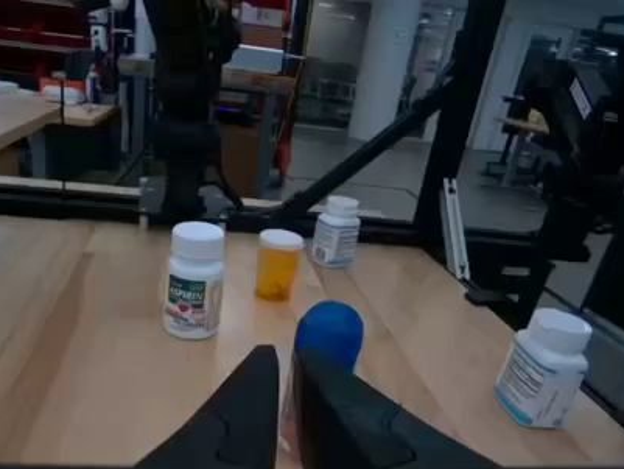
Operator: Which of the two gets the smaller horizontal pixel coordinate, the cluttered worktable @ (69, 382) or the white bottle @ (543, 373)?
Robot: the cluttered worktable
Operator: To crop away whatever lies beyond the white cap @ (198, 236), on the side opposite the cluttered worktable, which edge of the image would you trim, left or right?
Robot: right
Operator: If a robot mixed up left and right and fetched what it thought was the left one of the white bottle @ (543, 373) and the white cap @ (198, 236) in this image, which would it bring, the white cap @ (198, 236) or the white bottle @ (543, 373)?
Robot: the white bottle
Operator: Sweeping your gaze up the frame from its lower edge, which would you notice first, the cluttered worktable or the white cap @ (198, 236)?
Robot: the cluttered worktable
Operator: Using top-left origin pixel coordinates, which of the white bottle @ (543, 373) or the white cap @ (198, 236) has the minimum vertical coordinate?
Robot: the white cap
